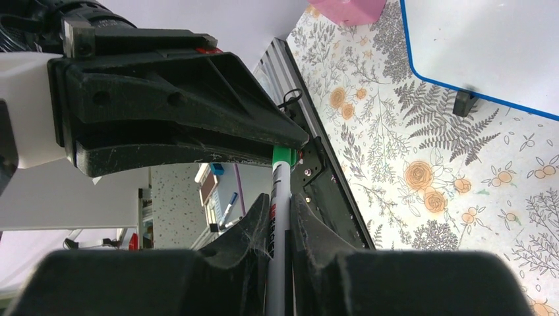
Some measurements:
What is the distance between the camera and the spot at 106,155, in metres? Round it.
roughly 0.14 m
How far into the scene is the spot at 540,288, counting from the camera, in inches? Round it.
roughly 11 in
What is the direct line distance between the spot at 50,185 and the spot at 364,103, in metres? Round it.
roughly 2.33 m
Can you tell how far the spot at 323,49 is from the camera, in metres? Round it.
roughly 0.58 m
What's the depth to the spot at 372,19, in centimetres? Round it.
roughly 47 cm
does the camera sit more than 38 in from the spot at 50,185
yes
